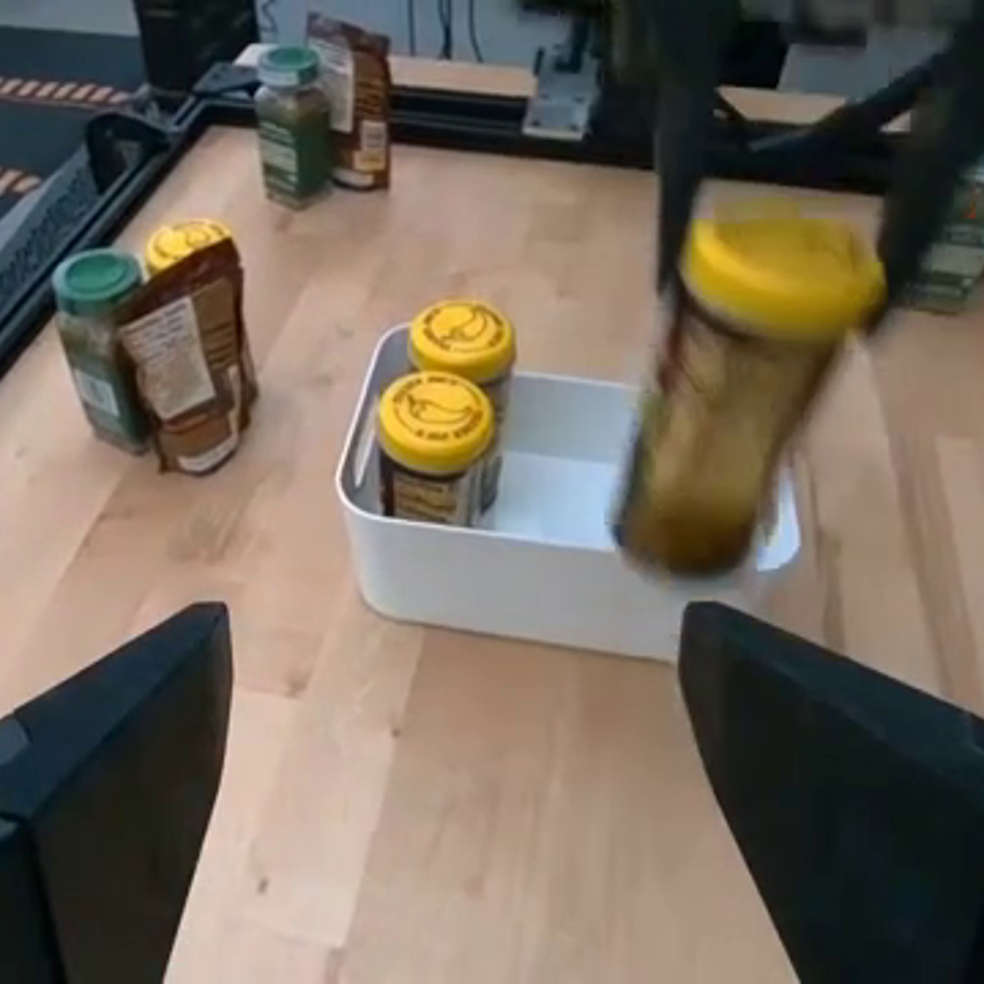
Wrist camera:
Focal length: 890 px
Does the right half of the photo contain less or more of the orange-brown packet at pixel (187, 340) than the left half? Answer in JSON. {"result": "less"}
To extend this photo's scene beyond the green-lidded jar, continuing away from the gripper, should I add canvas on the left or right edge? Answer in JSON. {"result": "left"}
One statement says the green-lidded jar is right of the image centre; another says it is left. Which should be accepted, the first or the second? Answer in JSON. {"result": "the second"}
